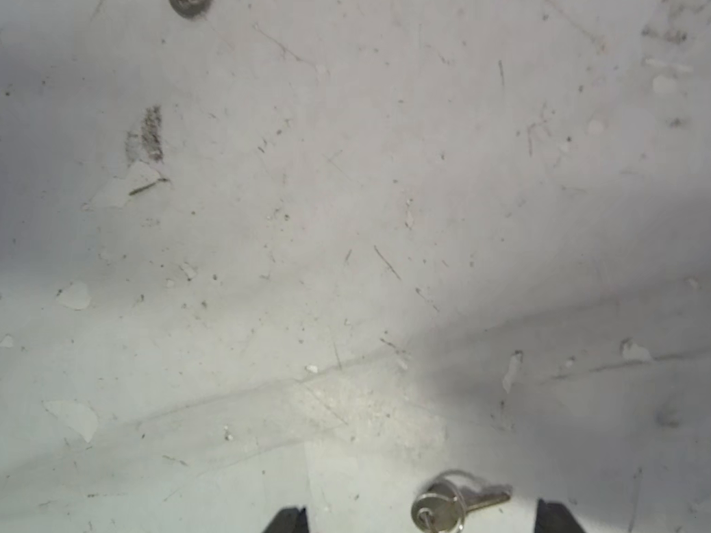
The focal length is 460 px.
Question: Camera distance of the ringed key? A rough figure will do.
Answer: 14 cm

